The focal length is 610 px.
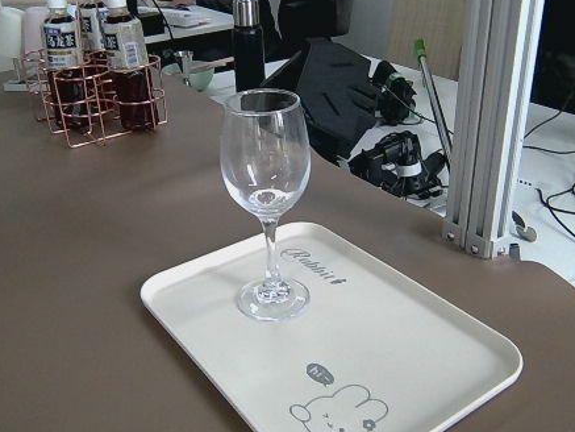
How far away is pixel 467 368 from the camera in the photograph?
0.499 metres

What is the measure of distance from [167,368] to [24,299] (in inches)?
7.71

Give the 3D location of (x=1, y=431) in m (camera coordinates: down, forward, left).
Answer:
(0.164, 0.457, 0.218)

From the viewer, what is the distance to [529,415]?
0.455m

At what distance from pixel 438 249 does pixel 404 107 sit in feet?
2.222

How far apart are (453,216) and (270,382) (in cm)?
28.6

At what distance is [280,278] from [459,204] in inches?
8.26

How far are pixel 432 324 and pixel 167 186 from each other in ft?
1.422

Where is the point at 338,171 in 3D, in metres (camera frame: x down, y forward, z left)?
(-0.062, 0.857, -0.072)

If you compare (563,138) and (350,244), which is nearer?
(350,244)

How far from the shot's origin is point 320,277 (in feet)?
2.042

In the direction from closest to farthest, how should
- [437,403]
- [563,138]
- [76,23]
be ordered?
[437,403] → [76,23] → [563,138]

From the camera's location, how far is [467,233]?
64.5 centimetres

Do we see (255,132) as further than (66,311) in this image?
No

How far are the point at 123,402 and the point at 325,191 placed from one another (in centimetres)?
41.1

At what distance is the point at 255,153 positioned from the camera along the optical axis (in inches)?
19.21

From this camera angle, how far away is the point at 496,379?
0.486m

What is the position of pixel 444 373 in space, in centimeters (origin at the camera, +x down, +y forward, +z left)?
(12.7, 49.5, -12.7)

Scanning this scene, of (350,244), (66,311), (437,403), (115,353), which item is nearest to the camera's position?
(437,403)

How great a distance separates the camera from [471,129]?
60.1cm

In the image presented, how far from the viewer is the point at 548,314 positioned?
0.559 meters

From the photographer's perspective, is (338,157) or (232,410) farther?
(338,157)

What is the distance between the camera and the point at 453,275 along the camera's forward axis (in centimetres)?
61.6
